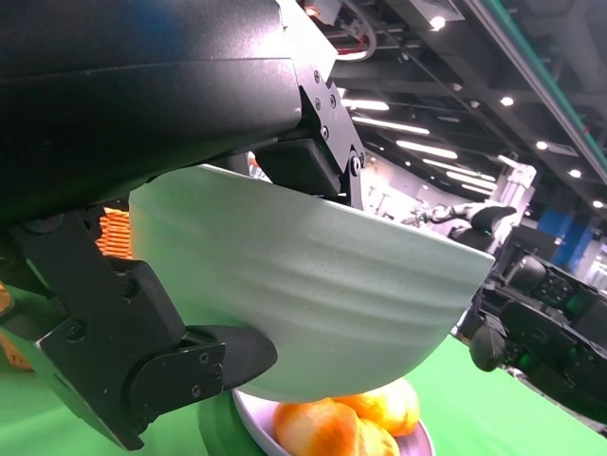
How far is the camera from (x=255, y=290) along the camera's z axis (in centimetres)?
15.4

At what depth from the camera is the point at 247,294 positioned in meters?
0.154

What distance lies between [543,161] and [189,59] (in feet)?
22.862

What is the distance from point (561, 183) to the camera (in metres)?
6.147

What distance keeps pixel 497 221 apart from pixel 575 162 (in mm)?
4924

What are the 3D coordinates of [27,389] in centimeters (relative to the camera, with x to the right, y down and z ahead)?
(-19.9, 11.3, 25.7)

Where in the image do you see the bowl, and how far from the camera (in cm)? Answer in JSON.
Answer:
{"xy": [313, 304], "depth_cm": 15.6}

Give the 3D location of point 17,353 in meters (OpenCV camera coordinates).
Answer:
(-0.212, 0.090, 0.264)

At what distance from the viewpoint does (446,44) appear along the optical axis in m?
4.452

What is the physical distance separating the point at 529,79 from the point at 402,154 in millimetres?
2380

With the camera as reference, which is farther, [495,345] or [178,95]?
[495,345]

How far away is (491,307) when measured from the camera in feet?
10.437

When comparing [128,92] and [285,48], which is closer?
[128,92]

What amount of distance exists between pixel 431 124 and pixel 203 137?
6589 millimetres

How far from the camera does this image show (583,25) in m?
3.469

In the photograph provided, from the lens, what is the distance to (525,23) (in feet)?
12.098

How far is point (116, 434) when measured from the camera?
0.345ft

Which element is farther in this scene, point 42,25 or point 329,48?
point 329,48
